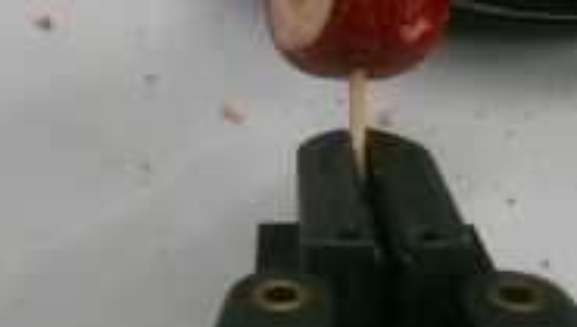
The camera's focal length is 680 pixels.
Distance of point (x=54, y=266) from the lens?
That's 136 mm.

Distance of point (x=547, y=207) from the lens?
That's 162 mm.

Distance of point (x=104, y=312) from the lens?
That's 132 mm.

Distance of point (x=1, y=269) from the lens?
That's 134 mm.

